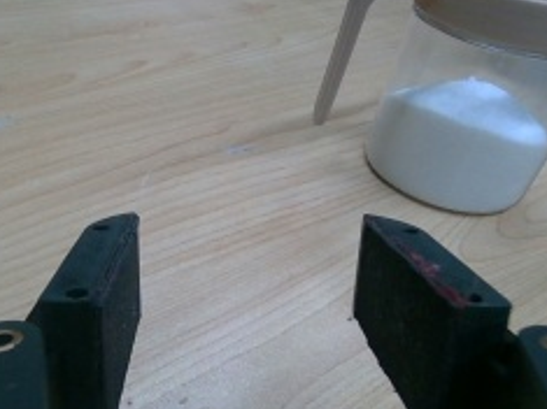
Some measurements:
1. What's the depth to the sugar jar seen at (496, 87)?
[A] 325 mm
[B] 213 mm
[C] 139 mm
B
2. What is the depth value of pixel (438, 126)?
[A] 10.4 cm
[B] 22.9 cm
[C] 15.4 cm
B
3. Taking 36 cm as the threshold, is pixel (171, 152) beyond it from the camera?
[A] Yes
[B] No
B
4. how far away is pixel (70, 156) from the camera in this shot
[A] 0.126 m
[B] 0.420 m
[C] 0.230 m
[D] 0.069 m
C
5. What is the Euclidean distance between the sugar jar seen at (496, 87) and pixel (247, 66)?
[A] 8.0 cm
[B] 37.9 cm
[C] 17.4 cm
C
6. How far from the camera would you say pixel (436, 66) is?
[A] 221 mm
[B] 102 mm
A
